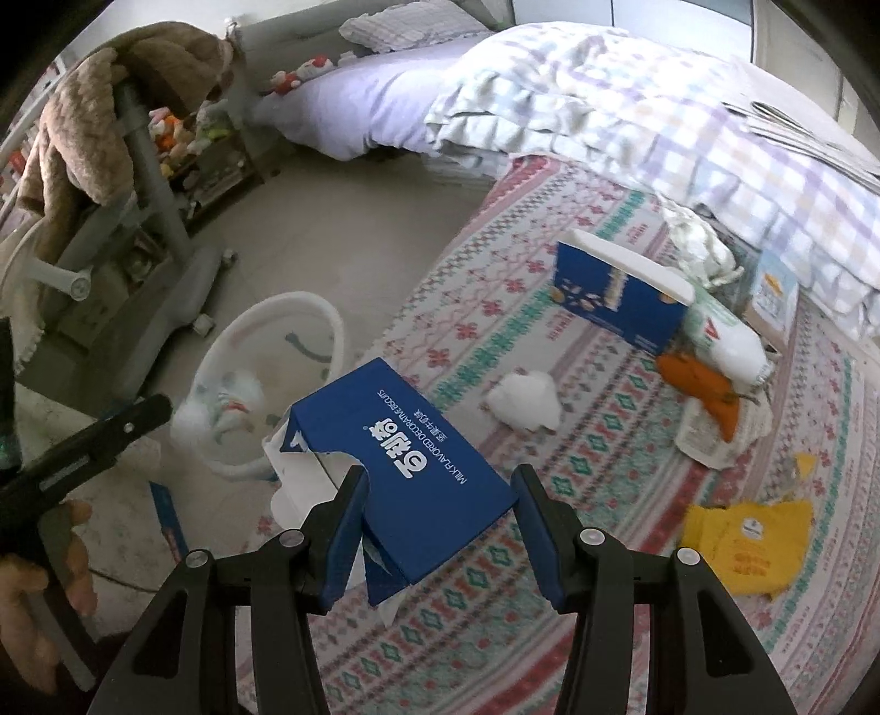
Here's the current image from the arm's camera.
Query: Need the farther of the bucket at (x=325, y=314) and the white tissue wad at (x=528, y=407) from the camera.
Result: The bucket.
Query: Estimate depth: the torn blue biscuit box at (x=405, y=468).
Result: ~11.1cm.
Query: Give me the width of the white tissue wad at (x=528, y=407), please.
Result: ~4.5cm.
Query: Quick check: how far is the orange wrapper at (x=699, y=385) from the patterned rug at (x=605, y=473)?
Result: ~8.5cm.
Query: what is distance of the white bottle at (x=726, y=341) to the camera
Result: ~15.5cm.
